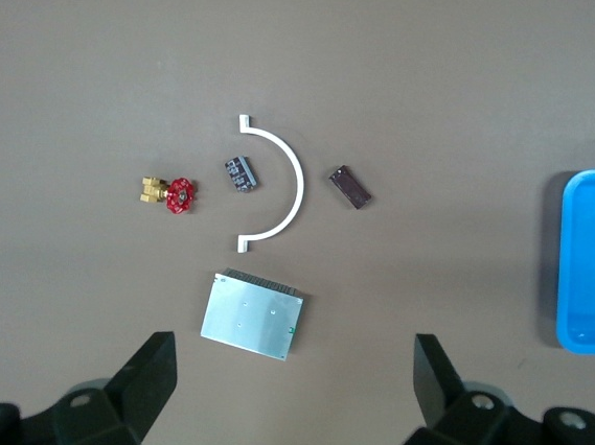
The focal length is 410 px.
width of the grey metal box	0.130 m.
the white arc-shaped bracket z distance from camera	0.583 m.
